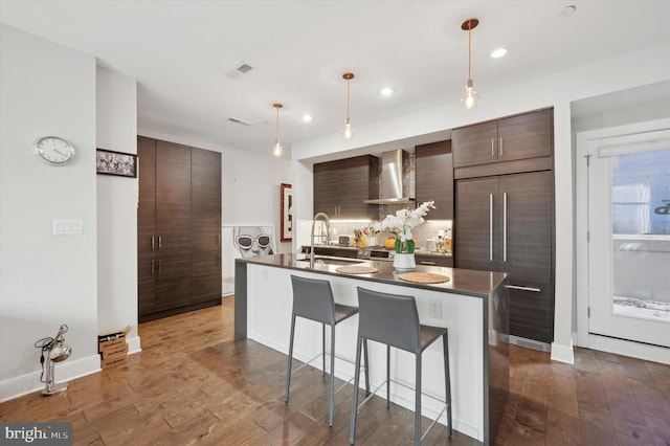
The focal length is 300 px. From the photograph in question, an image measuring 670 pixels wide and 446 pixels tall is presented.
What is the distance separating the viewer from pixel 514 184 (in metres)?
3.29

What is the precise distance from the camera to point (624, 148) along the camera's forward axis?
3.09 m

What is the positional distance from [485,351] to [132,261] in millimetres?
3262

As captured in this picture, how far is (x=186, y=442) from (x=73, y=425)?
2.75 feet

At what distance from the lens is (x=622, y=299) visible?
3.14m

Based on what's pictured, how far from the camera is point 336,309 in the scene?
7.65 ft

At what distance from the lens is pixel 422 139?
4199 millimetres

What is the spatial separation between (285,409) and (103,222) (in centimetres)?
241

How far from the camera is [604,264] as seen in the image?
322cm

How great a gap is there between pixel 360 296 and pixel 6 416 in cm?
258

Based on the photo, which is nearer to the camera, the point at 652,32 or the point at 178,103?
the point at 652,32

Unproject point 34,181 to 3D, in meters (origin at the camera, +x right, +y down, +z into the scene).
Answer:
(-2.37, -0.33, 2.40)

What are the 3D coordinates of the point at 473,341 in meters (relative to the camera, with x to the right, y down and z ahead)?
(0.85, 0.73, 1.86)

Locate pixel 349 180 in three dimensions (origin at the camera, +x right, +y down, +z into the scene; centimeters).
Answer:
(25, -74, 529)

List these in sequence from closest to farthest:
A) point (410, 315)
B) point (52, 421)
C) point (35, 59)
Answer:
point (410, 315) → point (52, 421) → point (35, 59)

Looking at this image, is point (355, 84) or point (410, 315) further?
point (355, 84)

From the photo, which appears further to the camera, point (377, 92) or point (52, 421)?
point (377, 92)

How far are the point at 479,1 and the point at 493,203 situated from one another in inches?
81.5

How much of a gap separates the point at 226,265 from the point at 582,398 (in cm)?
509

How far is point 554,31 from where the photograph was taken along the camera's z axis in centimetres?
233

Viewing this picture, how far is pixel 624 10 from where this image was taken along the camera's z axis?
82.4 inches

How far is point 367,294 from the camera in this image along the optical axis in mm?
1819

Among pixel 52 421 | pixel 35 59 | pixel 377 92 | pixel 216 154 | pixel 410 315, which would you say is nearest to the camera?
pixel 410 315
